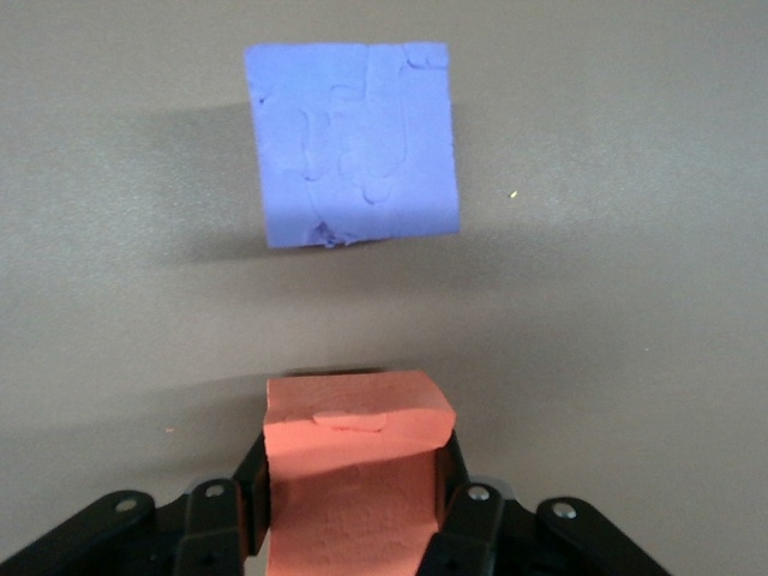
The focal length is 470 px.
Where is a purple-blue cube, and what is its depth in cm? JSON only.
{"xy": [353, 117], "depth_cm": 14.3}
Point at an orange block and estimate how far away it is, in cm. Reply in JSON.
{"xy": [353, 438], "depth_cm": 14.1}
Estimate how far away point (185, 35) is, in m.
0.181
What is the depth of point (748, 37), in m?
0.233
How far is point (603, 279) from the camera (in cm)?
23.1
